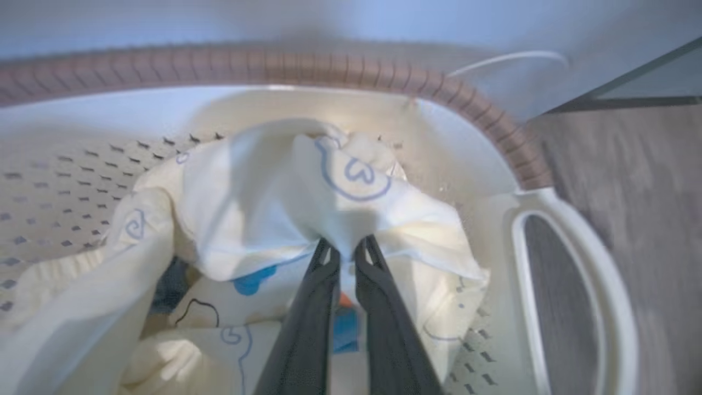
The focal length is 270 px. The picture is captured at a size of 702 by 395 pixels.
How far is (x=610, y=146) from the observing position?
360mm

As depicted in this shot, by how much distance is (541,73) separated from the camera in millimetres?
191

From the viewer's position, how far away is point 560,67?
18.9cm

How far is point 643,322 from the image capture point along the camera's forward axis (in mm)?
339

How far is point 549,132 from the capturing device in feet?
1.079
